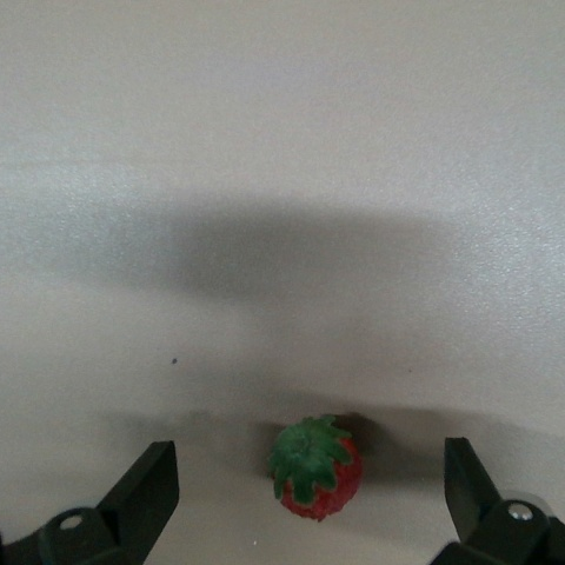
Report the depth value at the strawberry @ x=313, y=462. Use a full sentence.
In this image, the depth of the strawberry @ x=313, y=462 is roughly 144 mm.
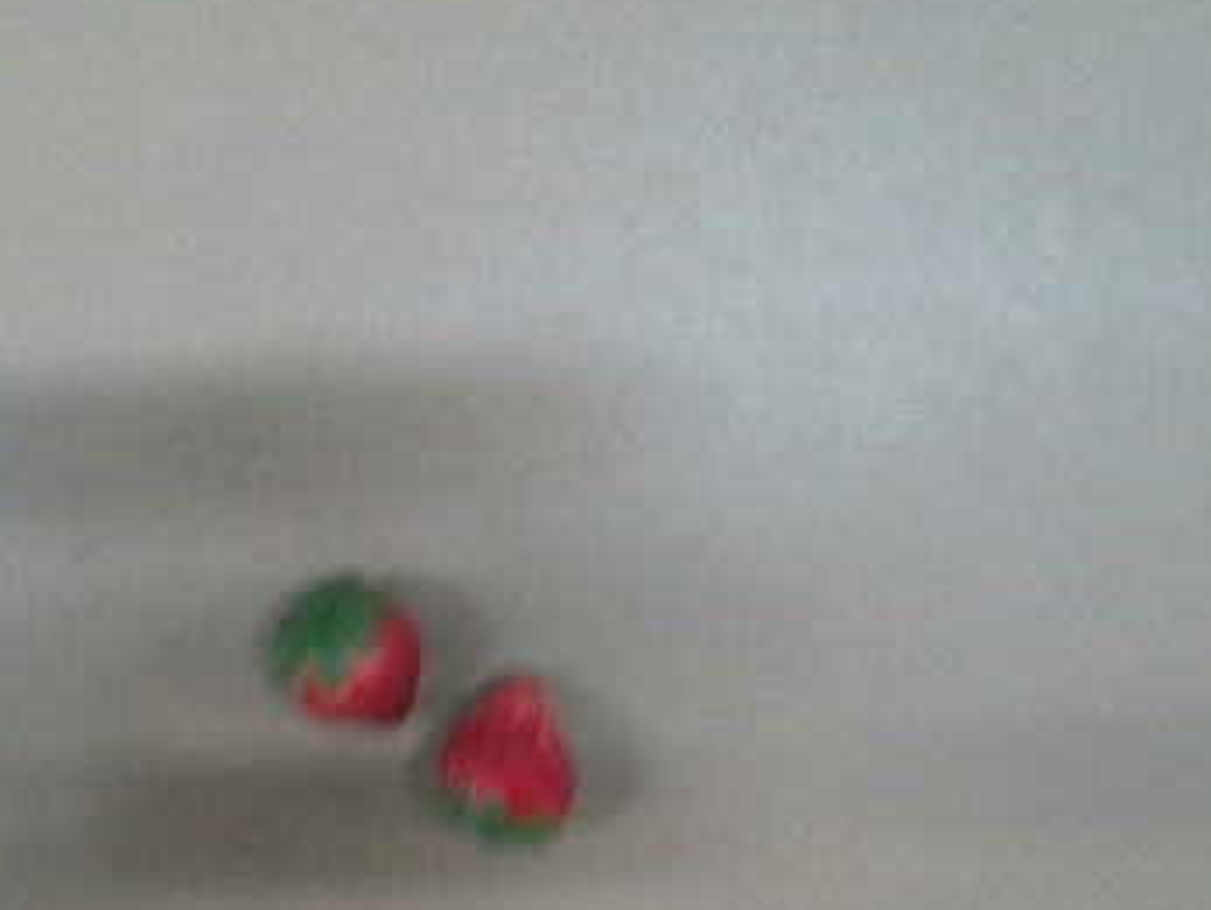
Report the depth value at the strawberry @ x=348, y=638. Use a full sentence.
In this image, the depth of the strawberry @ x=348, y=638 is roughly 283 mm.
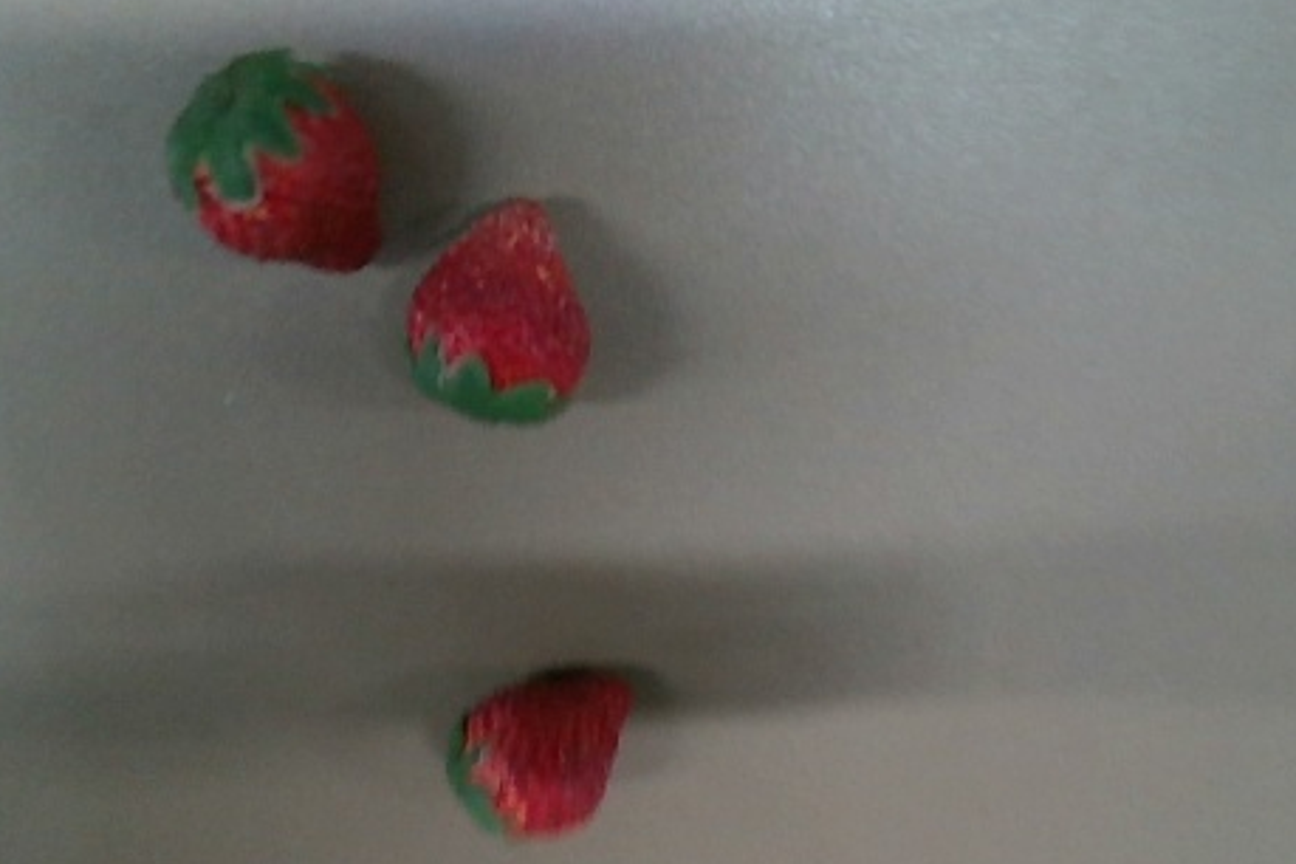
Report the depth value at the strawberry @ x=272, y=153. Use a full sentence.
In this image, the depth of the strawberry @ x=272, y=153 is roughly 159 mm.
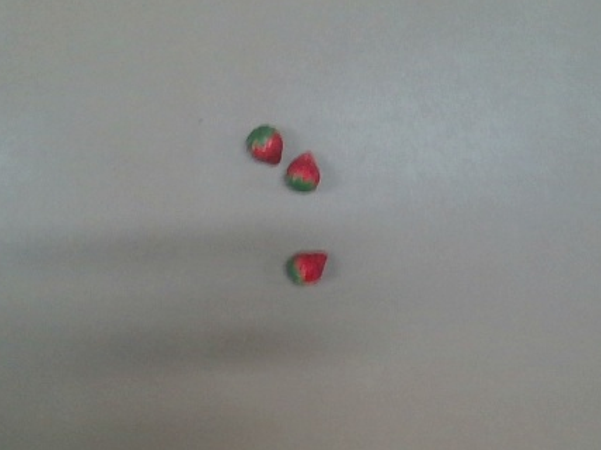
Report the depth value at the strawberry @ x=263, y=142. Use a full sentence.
In this image, the depth of the strawberry @ x=263, y=142 is roughly 479 mm.
